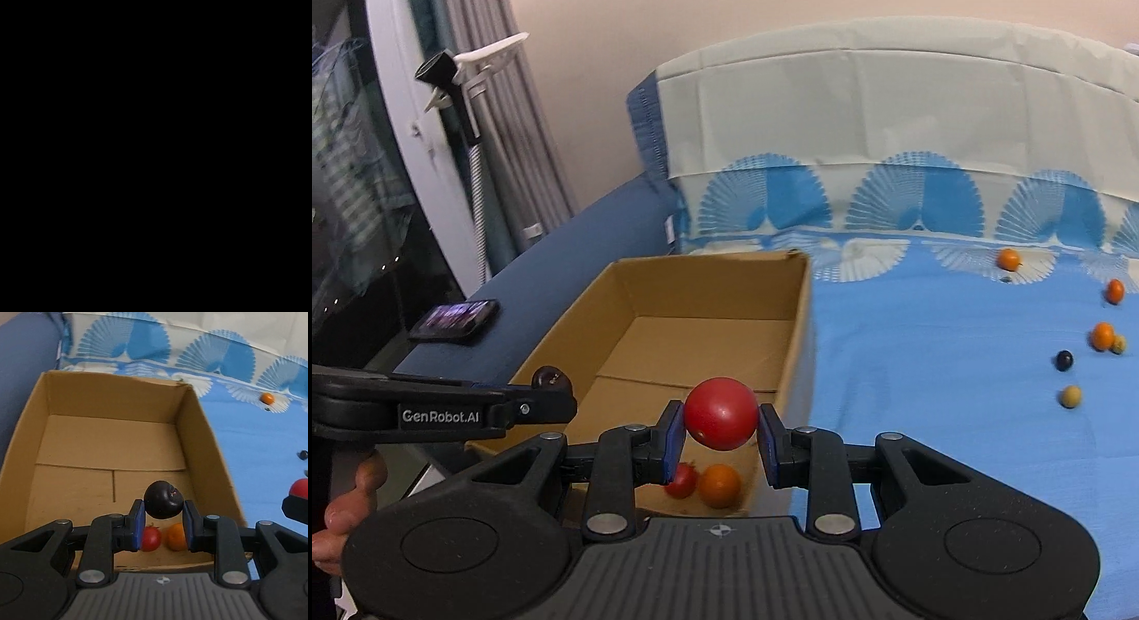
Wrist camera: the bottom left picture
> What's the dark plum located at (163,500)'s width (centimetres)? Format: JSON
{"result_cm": 2.5}
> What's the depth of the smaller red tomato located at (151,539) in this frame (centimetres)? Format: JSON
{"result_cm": 30.9}
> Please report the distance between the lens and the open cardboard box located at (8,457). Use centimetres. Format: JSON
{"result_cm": 25.2}
